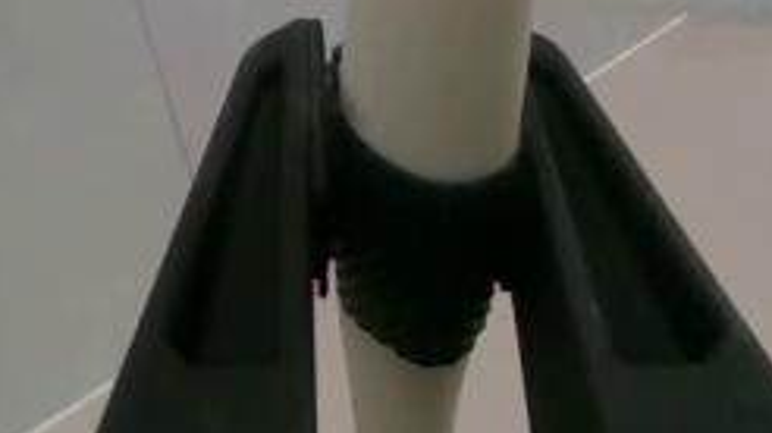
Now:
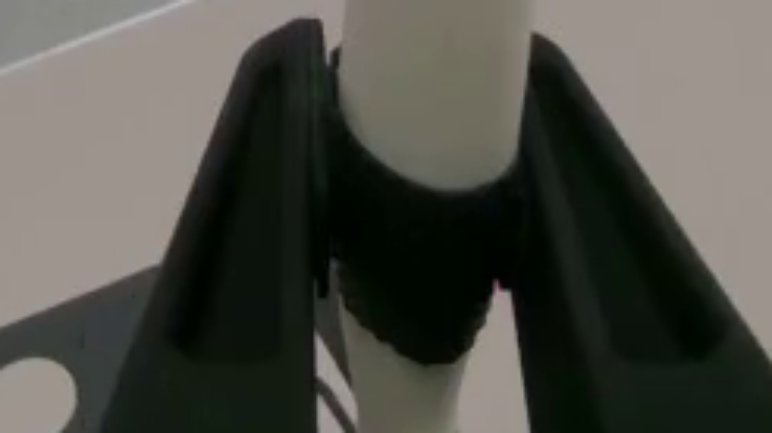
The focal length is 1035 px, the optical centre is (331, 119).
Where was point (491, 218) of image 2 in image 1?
on the gripper
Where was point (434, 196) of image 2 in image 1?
on the gripper
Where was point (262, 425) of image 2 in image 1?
on the gripper
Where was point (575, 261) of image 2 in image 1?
on the gripper
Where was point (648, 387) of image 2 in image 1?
on the gripper
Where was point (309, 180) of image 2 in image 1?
on the gripper
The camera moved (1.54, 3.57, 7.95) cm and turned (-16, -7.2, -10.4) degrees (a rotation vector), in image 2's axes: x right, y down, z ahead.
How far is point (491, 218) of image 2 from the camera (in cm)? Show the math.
Match in image 1: it moves with the camera, so can't triangulate
Depth ≈ 8.9 cm
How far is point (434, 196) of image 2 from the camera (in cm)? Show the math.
Match in image 1: it moves with the camera, so can't triangulate
Depth ≈ 8.7 cm
